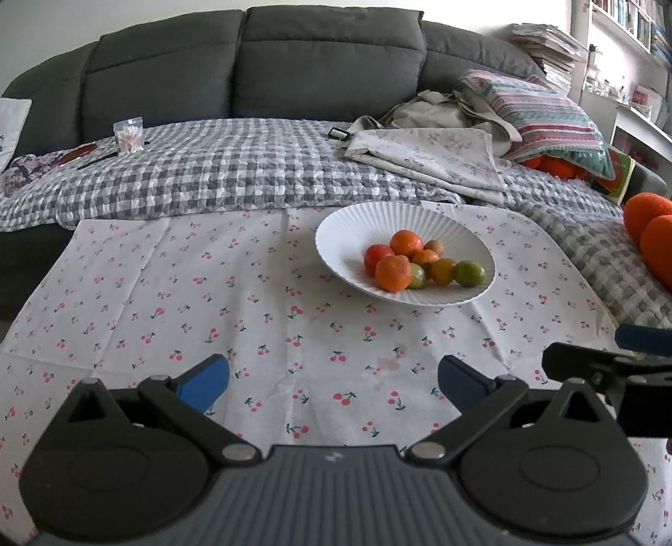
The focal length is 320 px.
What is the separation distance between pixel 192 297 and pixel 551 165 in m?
0.851

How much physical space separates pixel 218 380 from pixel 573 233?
1.750 ft

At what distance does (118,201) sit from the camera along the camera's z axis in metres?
0.448

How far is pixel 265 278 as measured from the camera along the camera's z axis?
362 millimetres

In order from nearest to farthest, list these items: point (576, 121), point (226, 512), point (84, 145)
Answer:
1. point (226, 512)
2. point (576, 121)
3. point (84, 145)

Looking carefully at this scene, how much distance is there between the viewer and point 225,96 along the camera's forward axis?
86.0 centimetres

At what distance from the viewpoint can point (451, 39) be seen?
2.802 ft

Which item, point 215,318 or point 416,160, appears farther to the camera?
point 416,160

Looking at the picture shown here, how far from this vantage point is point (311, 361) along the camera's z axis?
0.279 metres

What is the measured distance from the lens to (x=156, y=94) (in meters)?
0.797

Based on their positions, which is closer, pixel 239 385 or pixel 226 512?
pixel 226 512

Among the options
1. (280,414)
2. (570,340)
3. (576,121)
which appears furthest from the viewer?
(576,121)

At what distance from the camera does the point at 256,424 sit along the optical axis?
22.4cm

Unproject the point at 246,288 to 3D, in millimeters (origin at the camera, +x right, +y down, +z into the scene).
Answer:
(-99, 17, 347)

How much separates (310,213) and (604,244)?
0.474 metres

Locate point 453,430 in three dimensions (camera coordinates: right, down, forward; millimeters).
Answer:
(28, 37, 67)

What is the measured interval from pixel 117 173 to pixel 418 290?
0.542 m

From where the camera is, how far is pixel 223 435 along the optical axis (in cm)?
6.6

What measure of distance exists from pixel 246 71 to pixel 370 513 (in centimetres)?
107.6

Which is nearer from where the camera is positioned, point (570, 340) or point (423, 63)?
point (570, 340)

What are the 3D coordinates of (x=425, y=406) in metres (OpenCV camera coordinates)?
(0.074, 0.110, 0.242)

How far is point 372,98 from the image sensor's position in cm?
86.2

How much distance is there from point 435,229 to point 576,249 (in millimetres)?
241
